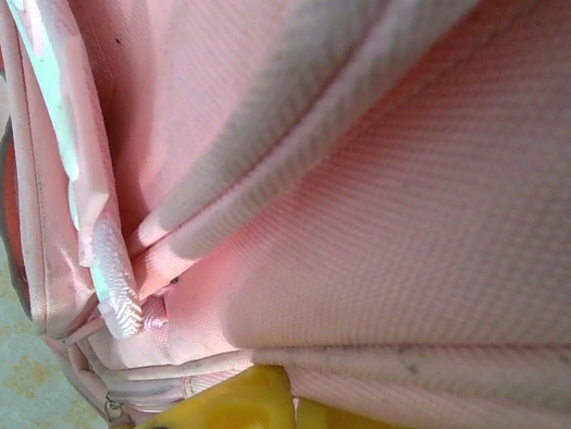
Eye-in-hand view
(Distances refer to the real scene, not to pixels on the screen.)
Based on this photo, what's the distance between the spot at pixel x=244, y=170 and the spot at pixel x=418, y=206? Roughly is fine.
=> Approx. 1 in
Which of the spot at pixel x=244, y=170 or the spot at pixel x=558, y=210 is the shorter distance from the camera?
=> The spot at pixel x=558, y=210
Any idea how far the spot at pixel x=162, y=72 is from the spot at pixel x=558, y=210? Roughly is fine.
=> Approx. 3 in
